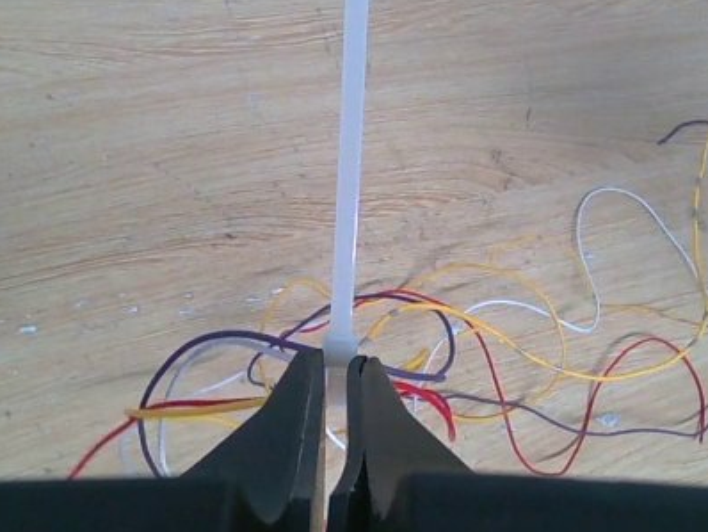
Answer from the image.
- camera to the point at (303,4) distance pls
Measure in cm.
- Somewhere near 45.7 cm.
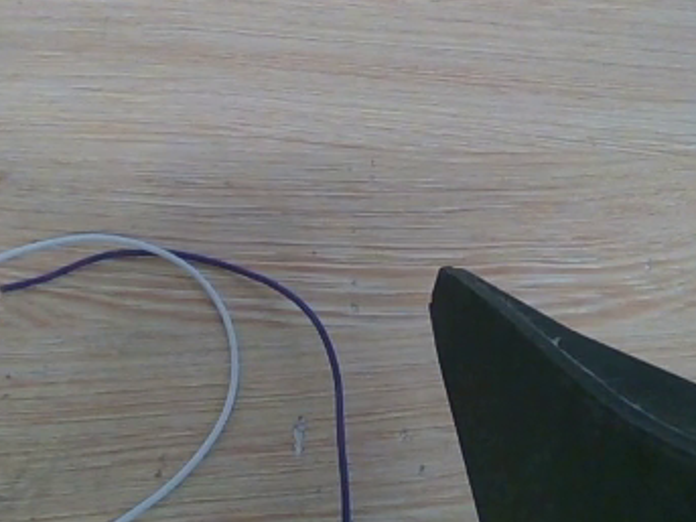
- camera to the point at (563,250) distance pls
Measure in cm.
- Somewhere near 25.5 cm.
